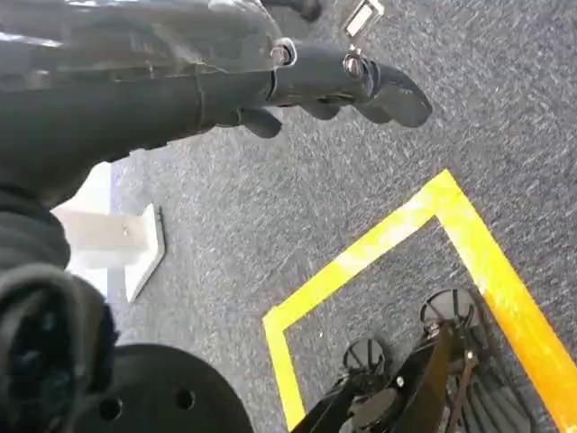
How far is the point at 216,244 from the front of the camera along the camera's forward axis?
111.4 centimetres

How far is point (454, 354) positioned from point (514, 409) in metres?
0.097

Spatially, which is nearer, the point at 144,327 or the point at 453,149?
the point at 453,149

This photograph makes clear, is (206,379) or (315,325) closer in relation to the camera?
(206,379)

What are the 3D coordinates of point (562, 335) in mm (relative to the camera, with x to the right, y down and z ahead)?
(332, 145, 432)

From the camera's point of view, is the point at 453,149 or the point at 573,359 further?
the point at 453,149

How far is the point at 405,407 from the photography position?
1.157 ft

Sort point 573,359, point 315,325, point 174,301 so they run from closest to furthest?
1. point 573,359
2. point 315,325
3. point 174,301

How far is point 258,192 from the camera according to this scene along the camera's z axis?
0.992 meters

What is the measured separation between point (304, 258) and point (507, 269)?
0.417m

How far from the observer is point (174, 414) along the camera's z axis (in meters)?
0.182

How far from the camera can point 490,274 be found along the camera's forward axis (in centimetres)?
51.1

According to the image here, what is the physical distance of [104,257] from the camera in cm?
135.9

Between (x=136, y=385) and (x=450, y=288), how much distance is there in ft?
1.597

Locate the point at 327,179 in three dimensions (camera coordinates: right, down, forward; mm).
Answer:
(83, -78, 802)

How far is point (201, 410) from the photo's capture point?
0.189m

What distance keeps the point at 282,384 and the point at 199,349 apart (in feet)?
1.194

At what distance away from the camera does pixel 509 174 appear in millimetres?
511

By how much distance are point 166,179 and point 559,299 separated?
1.317m

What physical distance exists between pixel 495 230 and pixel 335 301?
327 mm

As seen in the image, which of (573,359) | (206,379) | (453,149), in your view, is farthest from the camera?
(453,149)

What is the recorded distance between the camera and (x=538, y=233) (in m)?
0.470

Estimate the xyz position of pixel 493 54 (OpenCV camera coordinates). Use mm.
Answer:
(312, -247, 555)
